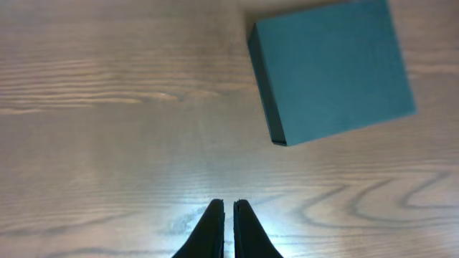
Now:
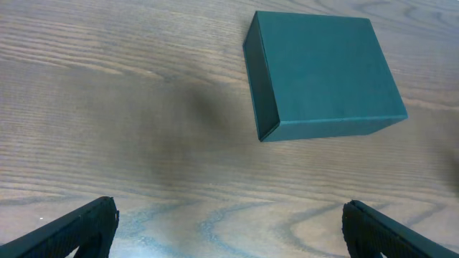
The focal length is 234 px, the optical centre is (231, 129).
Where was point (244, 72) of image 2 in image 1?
[251, 74]
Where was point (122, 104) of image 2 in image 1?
[148, 131]
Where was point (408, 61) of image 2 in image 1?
[437, 16]
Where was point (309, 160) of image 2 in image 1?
[319, 153]
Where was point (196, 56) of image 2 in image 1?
[202, 67]
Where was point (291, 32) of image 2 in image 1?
[294, 41]
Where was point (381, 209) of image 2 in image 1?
[384, 185]
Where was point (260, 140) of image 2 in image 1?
[273, 143]
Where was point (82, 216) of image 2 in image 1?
on the gripper
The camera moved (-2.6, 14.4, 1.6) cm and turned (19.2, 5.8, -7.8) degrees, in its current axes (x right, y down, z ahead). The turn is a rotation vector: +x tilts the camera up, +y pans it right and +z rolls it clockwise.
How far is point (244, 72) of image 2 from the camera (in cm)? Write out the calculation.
Same point in image 1: (251, 74)
Lens distortion: small
Without the rotation = (251, 74) rotated by (-19.2, -5.8, 7.8) degrees = (229, 155)
Shift in y = 155 − 72 = 83 px
Pixels from centre = 155 − 129 = 26 px
Depth = (focal length × move down − pixels from centre × move ahead) ÷ shift = (234 × 14.4 − 26 × 1.6) ÷ 83 = (3369.6 − 41.6) ÷ 83 = 3328 ÷ 83 = 40.1 cm
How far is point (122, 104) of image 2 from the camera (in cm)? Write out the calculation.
Same point in image 1: (148, 131)
Lens distortion: small
Without the rotation = (148, 131) rotated by (-19.2, -5.8, 7.8) degrees = (110, 200)
Shift in y = 200 − 104 = 96 px
Pixels from centre = 200 − 129 = 71 px
Depth = (focal length × move down − pixels from centre × move ahead) ÷ shift = (234 × 14.4 − 71 × 1.6) ÷ 96 = (3369.6 − 113.6) ÷ 96 = 3256 ÷ 96 = 33.9 cm
